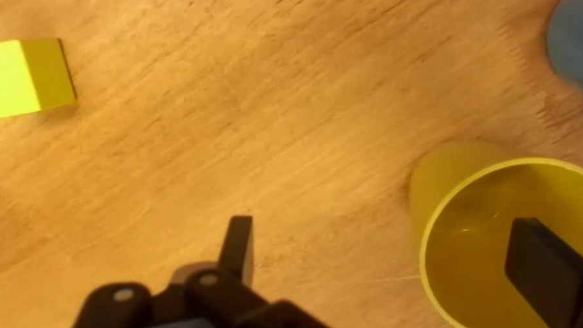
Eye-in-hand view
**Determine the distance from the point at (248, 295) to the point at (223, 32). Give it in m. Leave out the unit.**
0.170

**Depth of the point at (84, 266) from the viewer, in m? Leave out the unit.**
0.287

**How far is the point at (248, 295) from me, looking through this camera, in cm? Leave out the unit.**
10.9

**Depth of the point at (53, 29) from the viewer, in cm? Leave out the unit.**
25.0

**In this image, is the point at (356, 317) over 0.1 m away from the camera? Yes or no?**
yes

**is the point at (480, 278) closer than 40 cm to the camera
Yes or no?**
yes

